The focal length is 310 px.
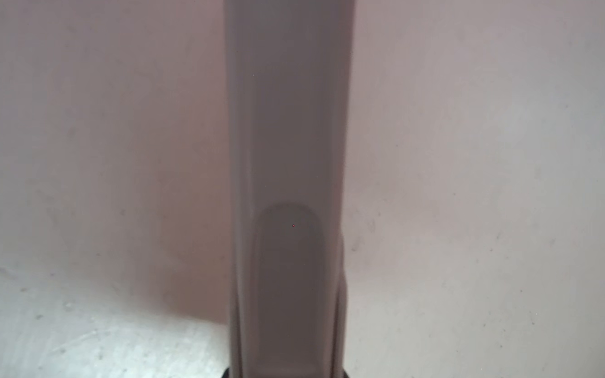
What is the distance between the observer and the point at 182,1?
0.085m

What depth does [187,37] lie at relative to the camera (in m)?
0.087

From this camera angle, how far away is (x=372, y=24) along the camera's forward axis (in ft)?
0.352

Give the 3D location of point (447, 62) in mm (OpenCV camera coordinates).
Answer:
(52, -43, 120)

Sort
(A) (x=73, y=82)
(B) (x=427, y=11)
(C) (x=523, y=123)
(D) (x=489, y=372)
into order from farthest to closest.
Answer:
(D) (x=489, y=372) > (C) (x=523, y=123) > (B) (x=427, y=11) > (A) (x=73, y=82)

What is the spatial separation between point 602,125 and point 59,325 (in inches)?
9.31

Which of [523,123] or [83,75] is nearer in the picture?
[83,75]

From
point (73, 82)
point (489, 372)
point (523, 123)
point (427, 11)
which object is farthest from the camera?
point (489, 372)

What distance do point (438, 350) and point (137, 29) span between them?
16.8 centimetres

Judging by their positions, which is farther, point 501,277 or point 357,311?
point 501,277

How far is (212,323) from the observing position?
0.101m

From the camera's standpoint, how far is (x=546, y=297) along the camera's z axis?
0.167 m

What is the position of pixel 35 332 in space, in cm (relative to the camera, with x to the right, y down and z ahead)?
(-7.9, 4.0, 8.2)

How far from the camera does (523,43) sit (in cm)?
13.3

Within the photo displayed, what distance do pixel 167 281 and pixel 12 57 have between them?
6.8cm

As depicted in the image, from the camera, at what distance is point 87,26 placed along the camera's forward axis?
0.078 metres

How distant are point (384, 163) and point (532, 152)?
0.076m

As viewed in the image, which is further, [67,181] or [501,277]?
[501,277]

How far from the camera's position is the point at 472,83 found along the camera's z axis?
12.6cm

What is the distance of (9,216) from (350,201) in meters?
0.104

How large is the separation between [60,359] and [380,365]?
122 mm

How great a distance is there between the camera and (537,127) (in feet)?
0.469

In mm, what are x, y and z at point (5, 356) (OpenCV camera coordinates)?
(-87, 46, 80)
